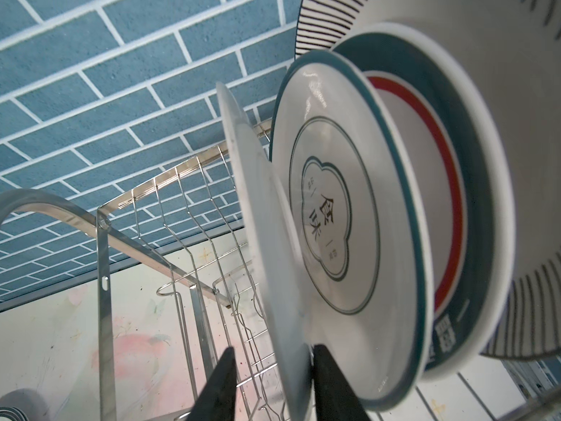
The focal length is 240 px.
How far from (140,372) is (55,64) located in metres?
0.496

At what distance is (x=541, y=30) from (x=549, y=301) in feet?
0.288

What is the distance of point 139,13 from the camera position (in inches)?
10.06

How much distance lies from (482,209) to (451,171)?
0.058 feet

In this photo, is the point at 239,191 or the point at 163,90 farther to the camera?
the point at 163,90

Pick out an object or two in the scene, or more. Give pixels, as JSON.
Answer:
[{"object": "plain white plate", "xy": [256, 217]}]

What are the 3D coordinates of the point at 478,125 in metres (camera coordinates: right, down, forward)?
(0.061, -0.024, 0.078)

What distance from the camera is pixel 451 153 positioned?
0.093 m

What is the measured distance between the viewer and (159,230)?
58.5 cm

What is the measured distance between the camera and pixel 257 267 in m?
0.069

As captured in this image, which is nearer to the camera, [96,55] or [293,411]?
[293,411]

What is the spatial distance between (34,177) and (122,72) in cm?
23.0

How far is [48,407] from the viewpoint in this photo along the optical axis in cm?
45.3

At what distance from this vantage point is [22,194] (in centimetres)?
15.1

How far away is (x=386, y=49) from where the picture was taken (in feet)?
0.355

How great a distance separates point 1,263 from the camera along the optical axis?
1.585ft

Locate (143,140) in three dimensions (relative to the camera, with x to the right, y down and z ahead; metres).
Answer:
(-0.216, -0.101, 0.371)

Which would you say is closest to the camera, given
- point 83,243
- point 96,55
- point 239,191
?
point 239,191
